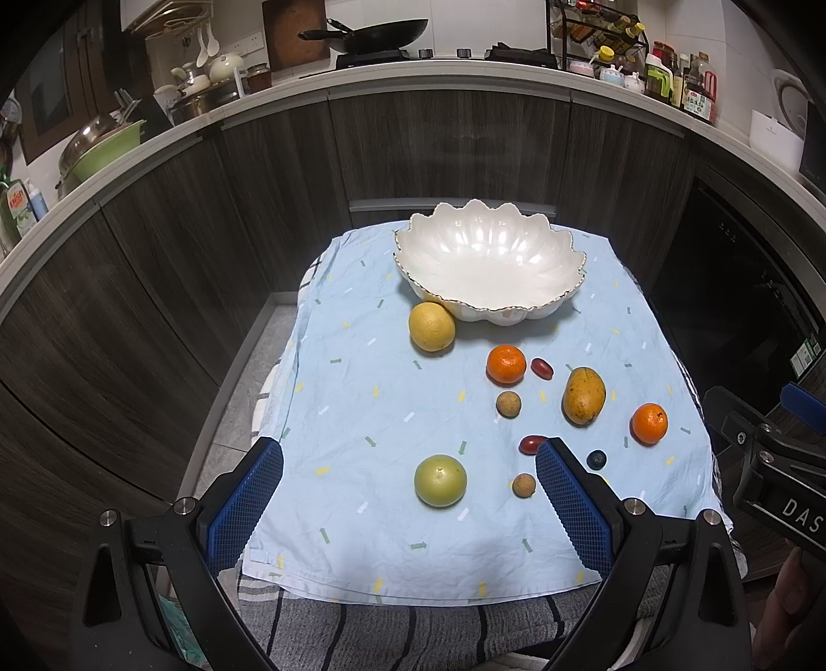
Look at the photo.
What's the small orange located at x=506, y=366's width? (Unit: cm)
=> 4.6 cm
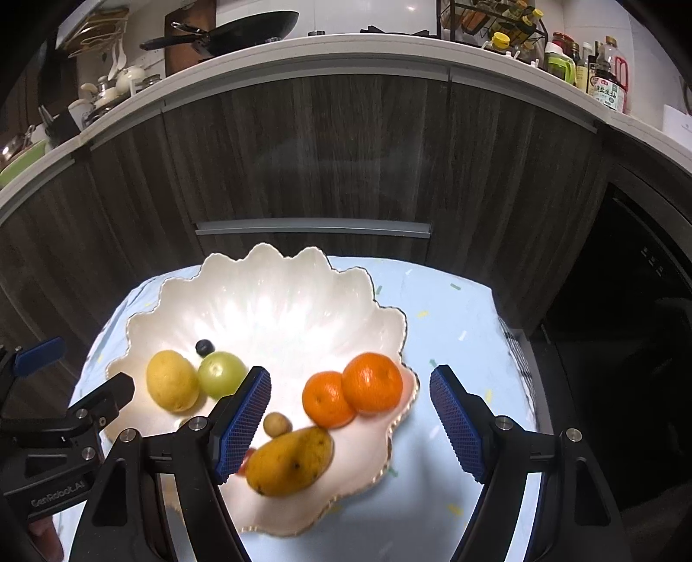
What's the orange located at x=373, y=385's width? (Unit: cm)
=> 4.2 cm
